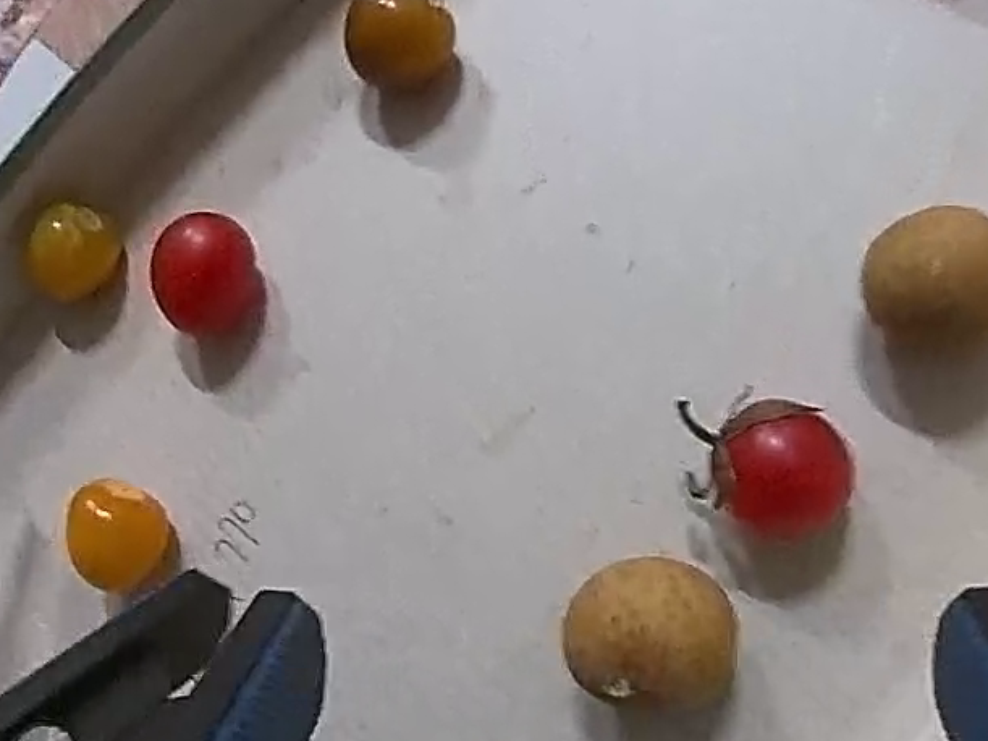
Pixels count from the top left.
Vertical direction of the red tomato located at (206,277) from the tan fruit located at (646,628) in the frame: up
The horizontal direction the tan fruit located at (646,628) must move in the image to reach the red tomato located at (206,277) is left.
